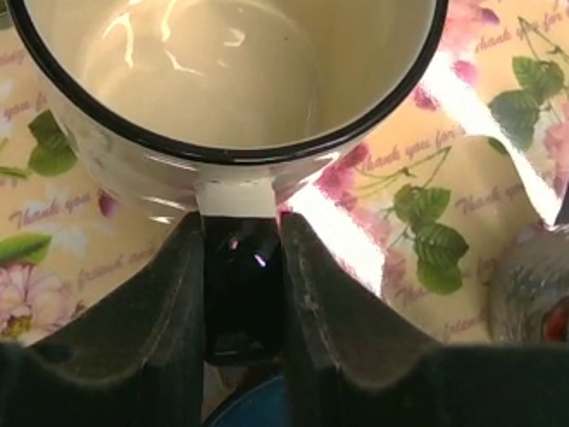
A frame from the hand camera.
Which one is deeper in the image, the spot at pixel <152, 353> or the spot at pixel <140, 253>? The spot at pixel <140, 253>.
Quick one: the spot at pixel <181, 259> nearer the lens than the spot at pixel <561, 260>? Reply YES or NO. YES.
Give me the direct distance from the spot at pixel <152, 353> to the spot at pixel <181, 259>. ~3.7 cm.
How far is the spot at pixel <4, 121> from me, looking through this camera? ~21.0 cm.
